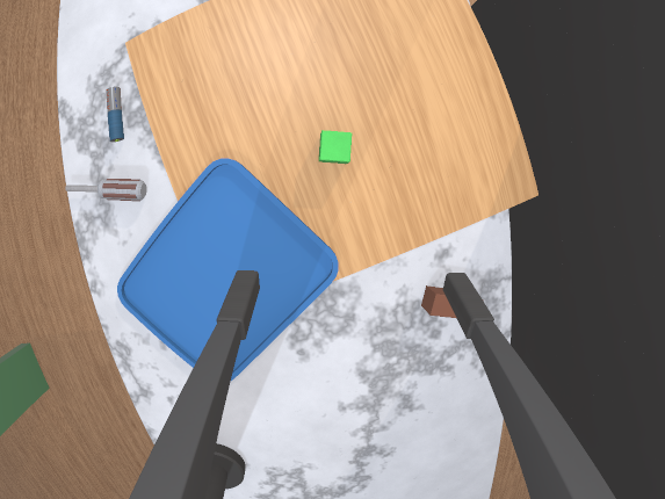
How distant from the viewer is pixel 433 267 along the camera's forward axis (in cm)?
40.2

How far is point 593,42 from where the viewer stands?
40.6cm

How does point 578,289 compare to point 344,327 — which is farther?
point 578,289

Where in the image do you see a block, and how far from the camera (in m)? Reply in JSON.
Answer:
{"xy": [334, 146], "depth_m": 0.334}

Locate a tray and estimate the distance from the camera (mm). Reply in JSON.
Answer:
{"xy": [210, 255], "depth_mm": 371}

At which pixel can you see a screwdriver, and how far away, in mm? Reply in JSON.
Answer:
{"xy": [115, 189], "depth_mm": 327}

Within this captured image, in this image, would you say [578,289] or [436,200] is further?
[578,289]

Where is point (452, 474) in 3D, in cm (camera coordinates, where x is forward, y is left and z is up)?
(48.2, -21.0, -39.0)

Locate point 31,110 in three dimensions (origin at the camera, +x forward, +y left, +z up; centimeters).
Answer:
(102.2, 134.8, 62.4)

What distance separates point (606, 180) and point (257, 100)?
0.61m

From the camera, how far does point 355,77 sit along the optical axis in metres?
0.35

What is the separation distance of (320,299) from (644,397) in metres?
0.64

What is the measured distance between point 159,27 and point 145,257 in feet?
0.93

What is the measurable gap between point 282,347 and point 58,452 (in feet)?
7.18

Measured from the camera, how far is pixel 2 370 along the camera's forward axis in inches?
38.40

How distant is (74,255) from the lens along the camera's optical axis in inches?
46.13

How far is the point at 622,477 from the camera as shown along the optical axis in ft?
1.39

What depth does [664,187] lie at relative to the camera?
35.1 centimetres

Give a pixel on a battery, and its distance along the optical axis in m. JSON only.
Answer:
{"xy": [115, 114], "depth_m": 0.316}

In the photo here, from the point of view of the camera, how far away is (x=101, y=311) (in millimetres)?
374
